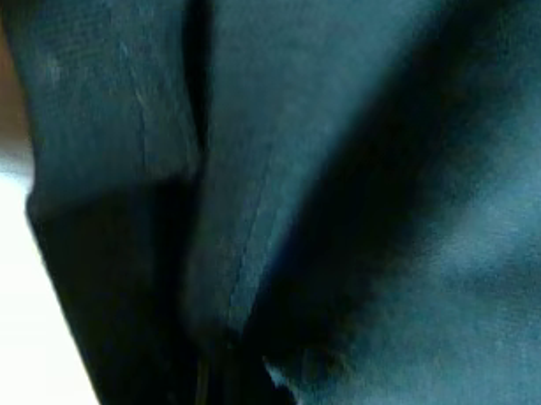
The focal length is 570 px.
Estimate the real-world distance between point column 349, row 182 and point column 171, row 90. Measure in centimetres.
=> approx 4.0 cm
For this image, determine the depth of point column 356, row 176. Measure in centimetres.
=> Looks like 10.7 cm.
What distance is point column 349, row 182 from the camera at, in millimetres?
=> Somewhere near 107 mm.
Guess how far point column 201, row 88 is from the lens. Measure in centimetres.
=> It's 8.4 cm away.
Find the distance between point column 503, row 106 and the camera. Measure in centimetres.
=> About 10.4 cm.
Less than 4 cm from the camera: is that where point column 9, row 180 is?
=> No
